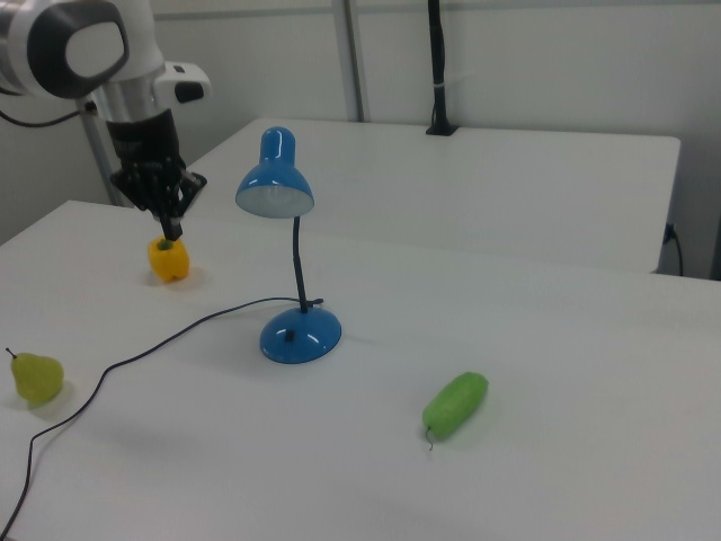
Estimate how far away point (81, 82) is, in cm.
65.9
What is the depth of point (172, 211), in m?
0.87
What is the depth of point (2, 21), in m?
0.63
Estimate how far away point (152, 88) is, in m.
0.75
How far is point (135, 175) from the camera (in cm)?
83.4
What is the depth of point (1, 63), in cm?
64.3
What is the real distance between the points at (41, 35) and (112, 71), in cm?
8.2
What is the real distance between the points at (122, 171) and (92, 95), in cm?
12.7
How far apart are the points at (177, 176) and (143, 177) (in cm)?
4.6
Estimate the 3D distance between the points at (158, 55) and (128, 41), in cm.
4.8
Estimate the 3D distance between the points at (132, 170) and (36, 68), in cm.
22.2
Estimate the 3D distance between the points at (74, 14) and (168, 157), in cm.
20.3
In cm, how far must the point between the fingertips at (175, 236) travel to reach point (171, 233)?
1.7
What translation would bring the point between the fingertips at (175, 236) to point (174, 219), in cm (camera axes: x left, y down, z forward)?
-0.6, -2.0, -2.9
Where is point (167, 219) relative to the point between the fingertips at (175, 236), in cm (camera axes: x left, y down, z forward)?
0.2, -2.0, -3.1
